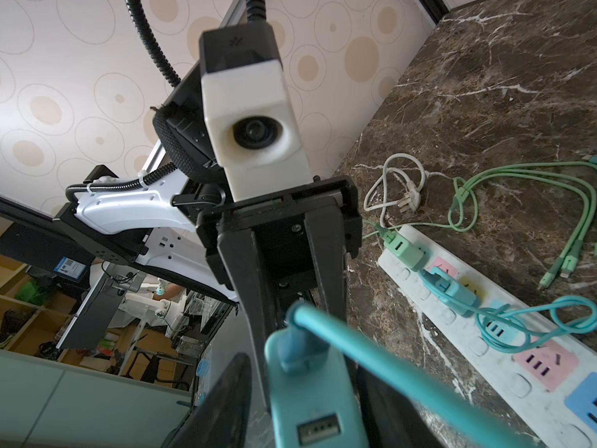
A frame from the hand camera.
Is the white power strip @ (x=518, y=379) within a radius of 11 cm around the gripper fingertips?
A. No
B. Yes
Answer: A
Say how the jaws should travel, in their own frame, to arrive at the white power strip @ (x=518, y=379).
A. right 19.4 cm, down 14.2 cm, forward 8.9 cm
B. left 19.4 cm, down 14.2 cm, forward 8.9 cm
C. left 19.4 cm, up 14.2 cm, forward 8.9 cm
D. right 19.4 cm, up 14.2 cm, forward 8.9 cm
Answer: A
